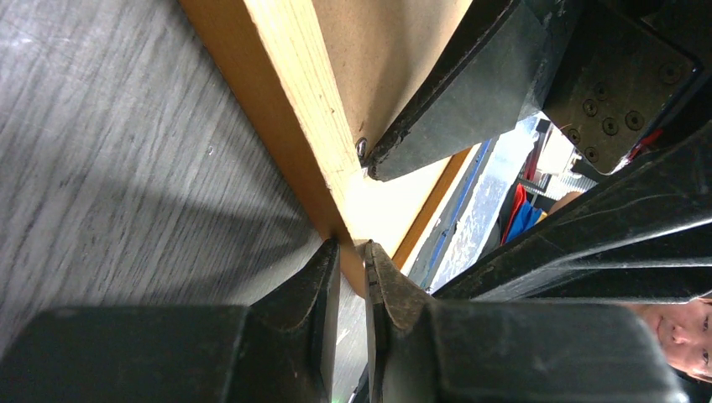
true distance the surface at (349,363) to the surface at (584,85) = 23.4 centimetres
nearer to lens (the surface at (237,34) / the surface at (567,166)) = the surface at (237,34)
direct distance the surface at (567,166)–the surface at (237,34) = 115.6 centimetres
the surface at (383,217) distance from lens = 18.3 centimetres
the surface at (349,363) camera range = 27.3 centimetres
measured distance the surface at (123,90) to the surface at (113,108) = 0.4 centimetres
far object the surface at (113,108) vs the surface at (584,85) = the surface at (584,85)
